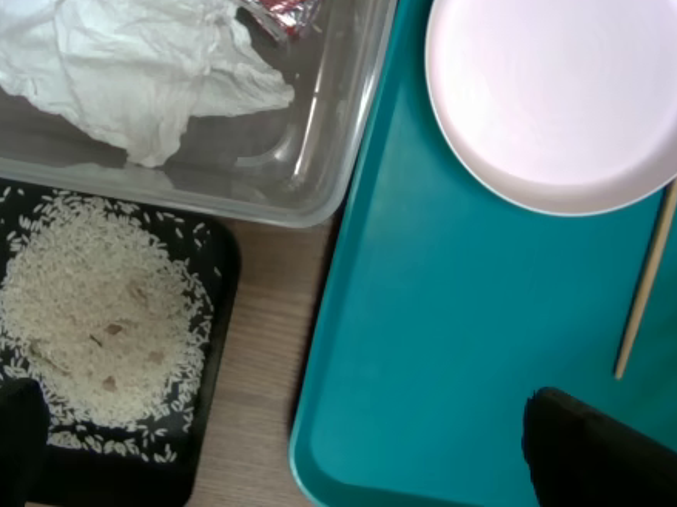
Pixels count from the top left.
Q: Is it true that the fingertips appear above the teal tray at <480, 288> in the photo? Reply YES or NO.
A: NO.
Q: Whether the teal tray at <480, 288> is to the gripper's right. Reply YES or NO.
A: YES.
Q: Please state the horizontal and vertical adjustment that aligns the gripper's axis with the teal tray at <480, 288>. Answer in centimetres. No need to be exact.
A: right 12 / down 10
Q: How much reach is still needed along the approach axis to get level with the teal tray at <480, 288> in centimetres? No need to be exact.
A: 20
